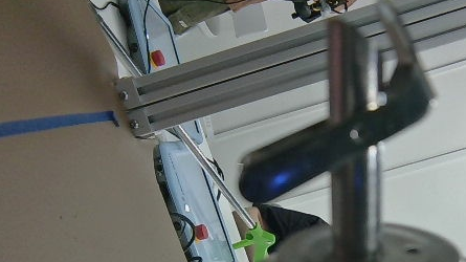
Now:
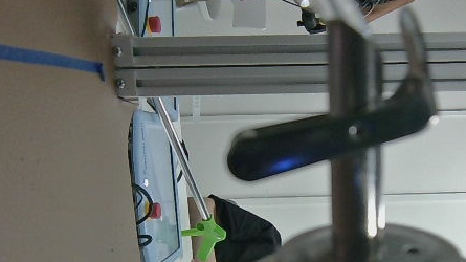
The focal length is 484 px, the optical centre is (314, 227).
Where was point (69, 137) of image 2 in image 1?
[99, 186]
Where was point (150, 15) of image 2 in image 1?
[151, 50]
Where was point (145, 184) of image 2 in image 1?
[186, 210]
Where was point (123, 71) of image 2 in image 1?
[133, 112]
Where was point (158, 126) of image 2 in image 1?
[186, 152]
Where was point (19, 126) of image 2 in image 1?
[50, 188]
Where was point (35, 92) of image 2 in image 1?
[57, 154]
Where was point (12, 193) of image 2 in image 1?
[59, 250]
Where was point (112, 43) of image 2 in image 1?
[117, 89]
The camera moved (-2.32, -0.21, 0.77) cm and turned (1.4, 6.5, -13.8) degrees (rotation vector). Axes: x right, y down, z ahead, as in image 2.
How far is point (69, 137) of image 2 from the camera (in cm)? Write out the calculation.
In image 1: (99, 186)
Lens distortion: small
With the camera's turn undone = (99, 186) rotated by (-1.4, -6.5, 13.8) degrees = (47, 136)
Shift in x = 47 - 69 = -22 px
Pixels from centre = 47 - 314 = -267 px
Depth = (focal length * move right - pixels from centre * move ahead) / shift = (484 * (-2.32) - (-267) * 0.77) / (-22) = (-1122.88 - (-205.59)) / (-22) = -917.29 / (-22) = 41.7 cm
